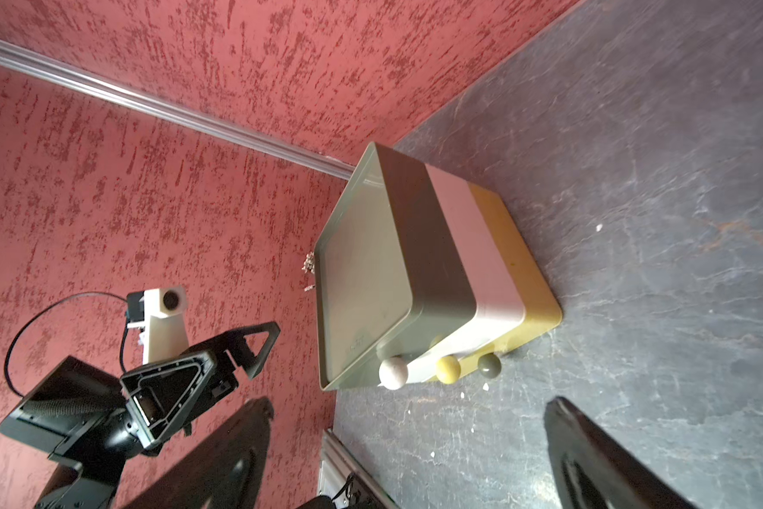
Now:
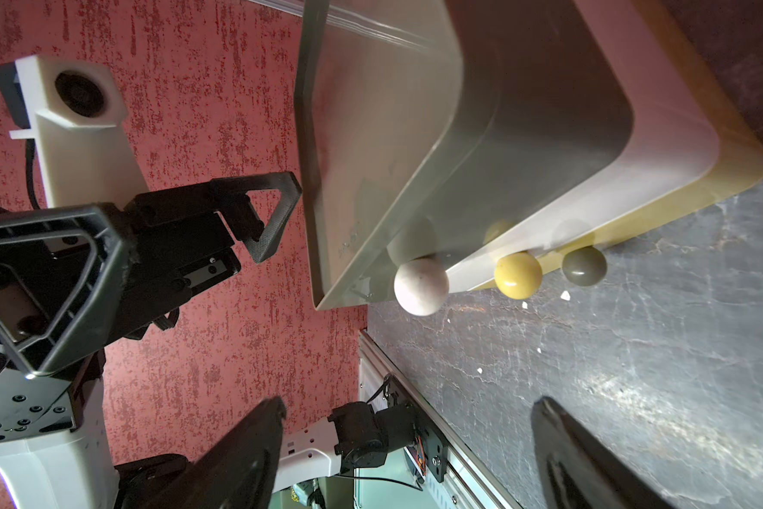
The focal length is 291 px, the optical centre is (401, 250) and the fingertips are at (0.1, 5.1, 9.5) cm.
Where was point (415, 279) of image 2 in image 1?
[391, 368]
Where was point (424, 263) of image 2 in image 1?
[396, 359]
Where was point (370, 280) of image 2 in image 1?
[363, 371]
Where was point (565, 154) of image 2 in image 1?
[452, 317]
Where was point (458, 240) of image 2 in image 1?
[415, 346]
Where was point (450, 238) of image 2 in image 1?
[410, 346]
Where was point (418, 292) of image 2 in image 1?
[392, 375]
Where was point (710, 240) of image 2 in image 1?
[548, 352]
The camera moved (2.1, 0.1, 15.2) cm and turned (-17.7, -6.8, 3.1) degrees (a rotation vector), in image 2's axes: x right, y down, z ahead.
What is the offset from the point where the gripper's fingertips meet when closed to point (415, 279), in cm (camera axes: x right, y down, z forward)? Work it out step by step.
Match in image 1: (391, 368)
Lens distortion: small
Without the rotation = (391, 368) rotated by (17.7, 6.8, -3.1) degrees = (429, 272)
Parallax in x = 429 - 415 = 14 px
Pixels from centre = 429 - 401 = 28 px
Depth = (focal length * move right - pixels from centre * move ahead) / parallax = (291 * 2.1 - 28 * 15.2) / 14 = (611.1 - 425.6) / 14 = 185.5 / 14 = 13.2 cm
Right of the camera = (x - centre x) * depth / focal length = (415 - 401) * 13.2 / 291 = 0.6 cm
Down from the camera = (y - centre y) * depth / focal length = (279 - 250) * 13.2 / 291 = 1.3 cm
From the fingertips = (right, down, depth) - fingertips = (0.6, 1.3, 13.2) - (0.1, 5.1, 9.5) = (0.5, -3.8, 3.7) cm
Is that point where the fingertips would close? no
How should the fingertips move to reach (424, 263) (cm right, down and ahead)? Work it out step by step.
Match in image 1: (396, 359)
Lens distortion: small
Without the rotation = (396, 359) rotated by (17.7, 6.8, -3.1) degrees = (433, 264)
Parallax in x = 433 - 424 = 9 px, too small to triangulate
Depth ≈ 14.3 cm
Right of the camera = (x - centre x) * depth / focal length = (424 - 401) * 14.3 / 291 = 1.1 cm
Down from the camera = (y - centre y) * depth / focal length = (263 - 250) * 14.3 / 291 = 0.6 cm
From the fingertips = (right, down, depth) - fingertips = (1.1, 0.6, 14.3) - (0.1, 5.1, 9.5) = (1.0, -4.5, 4.8) cm
Is that point where the fingertips would close? no
